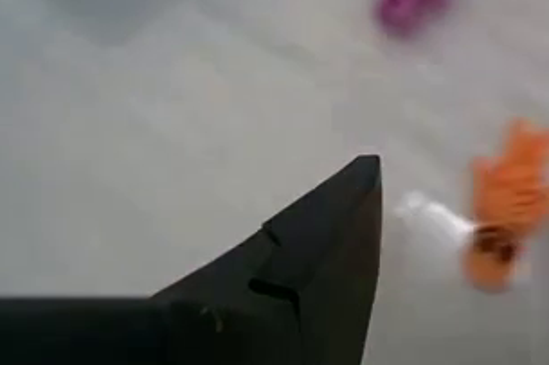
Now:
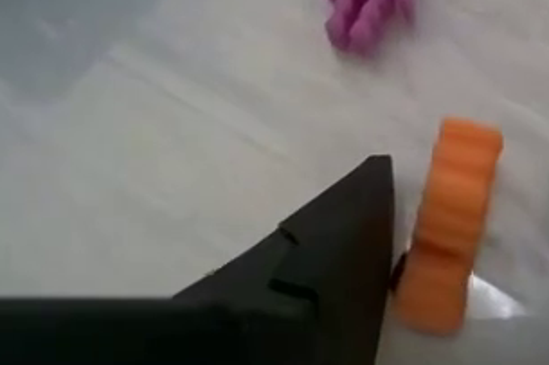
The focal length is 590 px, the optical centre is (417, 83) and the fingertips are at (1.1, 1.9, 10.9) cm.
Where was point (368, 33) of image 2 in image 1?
[408, 15]
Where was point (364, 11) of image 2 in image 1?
out of view
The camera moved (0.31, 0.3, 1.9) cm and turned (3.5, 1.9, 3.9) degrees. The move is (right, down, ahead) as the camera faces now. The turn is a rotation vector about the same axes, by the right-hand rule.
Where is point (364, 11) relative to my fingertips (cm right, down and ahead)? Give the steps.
Same point in image 1: out of view, so can't triangulate
Estimated depth ~ 14.6 cm
Right of the camera = (x - centre x) * depth / focal length = (364 - 417) * 14.6 / 590 = -1.3 cm
Down from the camera = (y - centre y) * depth / focal length = (11 - 83) * 14.6 / 590 = -1.8 cm
From the fingertips = (right, down, depth) - fingertips = (-1.3, -1.8, 14.6) - (1.1, 1.9, 10.9) = (-2.4, -3.7, 3.7) cm
Between the fingers? no
